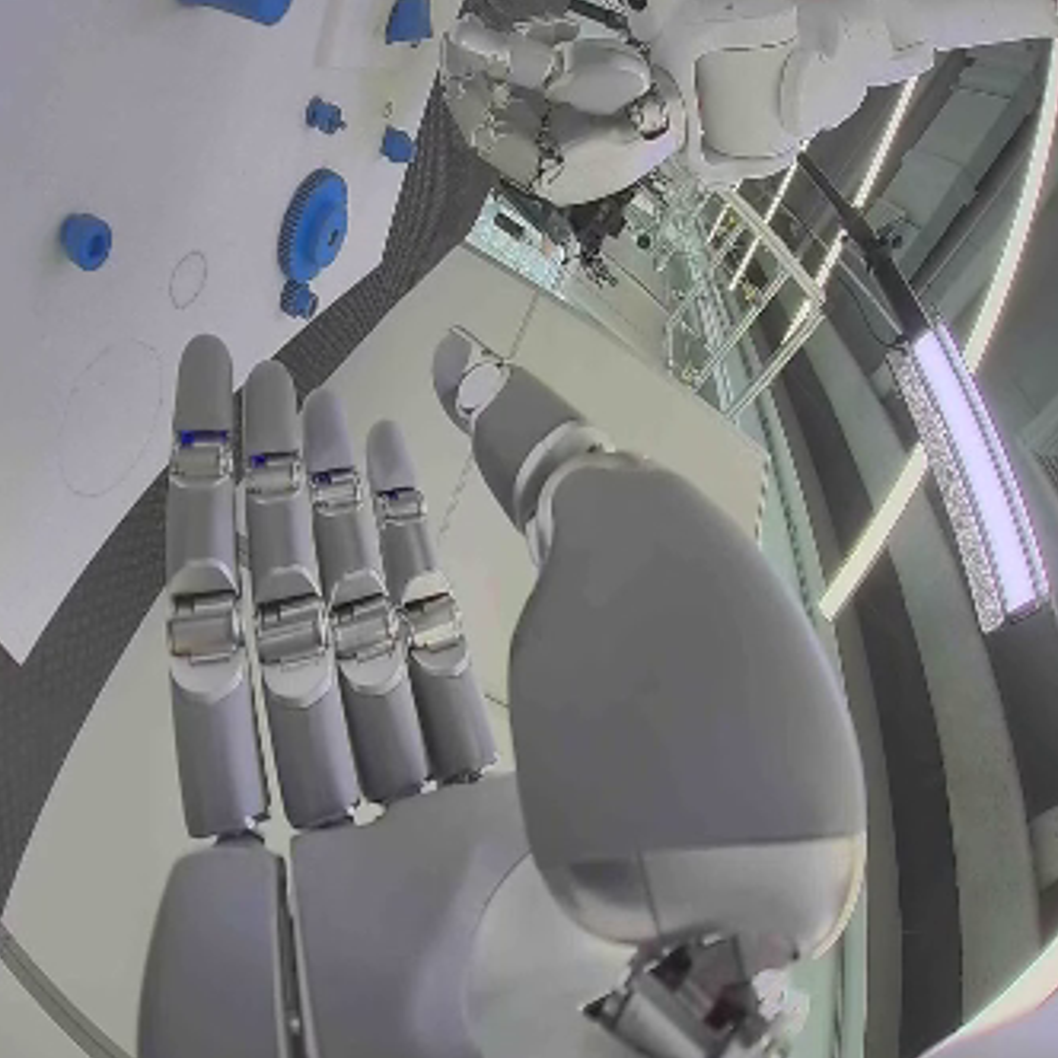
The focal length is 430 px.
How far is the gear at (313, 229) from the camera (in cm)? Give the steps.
Actual size ≈ 6.3 cm
Edges: (296, 283), (333, 171)
Apparent size = √((333 − 296)² + (283 − 171)²) = 118 px
Depth = focal length × actual size / apparent size = 430 × 6.3 / 118 = 23.0 cm
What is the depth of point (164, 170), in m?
0.115
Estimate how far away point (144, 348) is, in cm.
15.3
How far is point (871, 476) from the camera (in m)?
1.937
